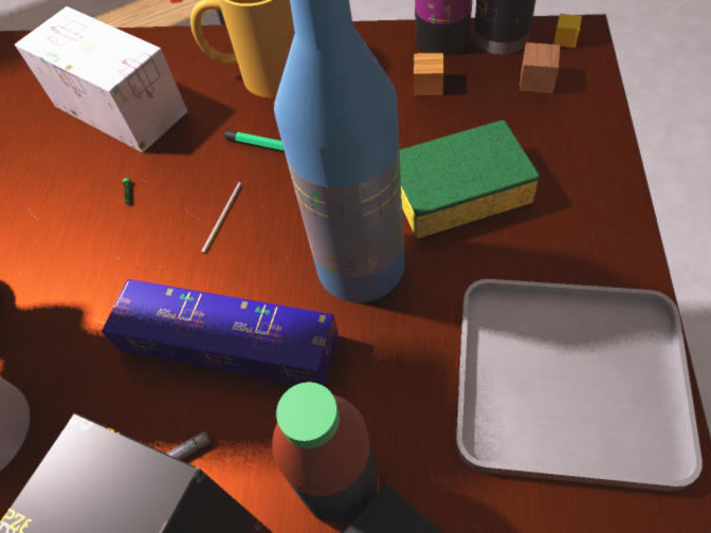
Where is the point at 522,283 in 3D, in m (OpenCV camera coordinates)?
(0.135, 0.014, 0.502)

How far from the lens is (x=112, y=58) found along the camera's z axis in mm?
593

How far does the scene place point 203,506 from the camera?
0.276 meters

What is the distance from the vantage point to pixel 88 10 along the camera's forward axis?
7.679ft

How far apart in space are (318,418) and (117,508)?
97 millimetres

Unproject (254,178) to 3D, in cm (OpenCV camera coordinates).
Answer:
(-9.7, -8.5, 60.7)

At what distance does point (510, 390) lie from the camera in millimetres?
467

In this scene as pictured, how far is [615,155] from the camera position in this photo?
22.91 inches

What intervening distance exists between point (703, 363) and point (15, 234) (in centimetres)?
140.0

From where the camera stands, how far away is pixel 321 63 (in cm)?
34.0

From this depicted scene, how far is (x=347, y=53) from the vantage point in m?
0.340

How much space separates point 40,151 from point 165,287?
261 mm

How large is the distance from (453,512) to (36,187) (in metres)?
0.492

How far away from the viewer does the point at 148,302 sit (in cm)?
49.7

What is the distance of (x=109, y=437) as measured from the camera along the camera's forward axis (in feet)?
0.889

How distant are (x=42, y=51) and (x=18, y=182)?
12.9 cm

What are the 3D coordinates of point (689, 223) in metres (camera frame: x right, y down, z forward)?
(0.875, -0.112, 1.612)
